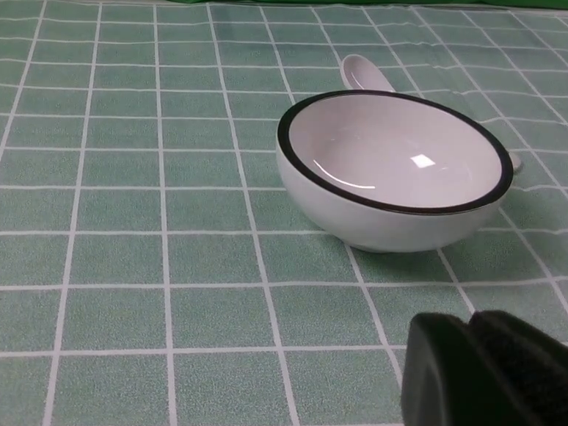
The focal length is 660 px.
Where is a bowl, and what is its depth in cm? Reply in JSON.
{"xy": [398, 172], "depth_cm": 36.1}
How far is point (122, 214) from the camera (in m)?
0.359
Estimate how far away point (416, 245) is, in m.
0.303
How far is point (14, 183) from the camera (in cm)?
37.5
